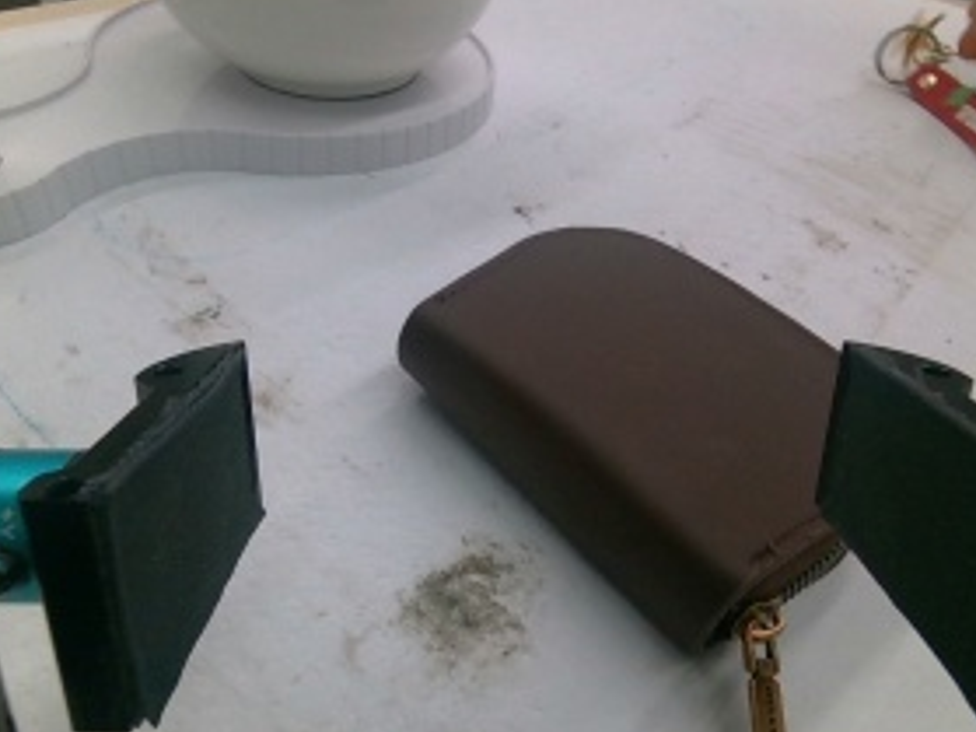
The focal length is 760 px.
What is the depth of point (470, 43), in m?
0.36
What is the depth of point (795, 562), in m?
0.15
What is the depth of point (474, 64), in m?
0.34
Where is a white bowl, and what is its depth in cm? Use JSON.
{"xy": [330, 26], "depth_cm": 25.5}
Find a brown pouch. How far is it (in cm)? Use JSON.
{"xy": [627, 383], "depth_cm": 17.7}
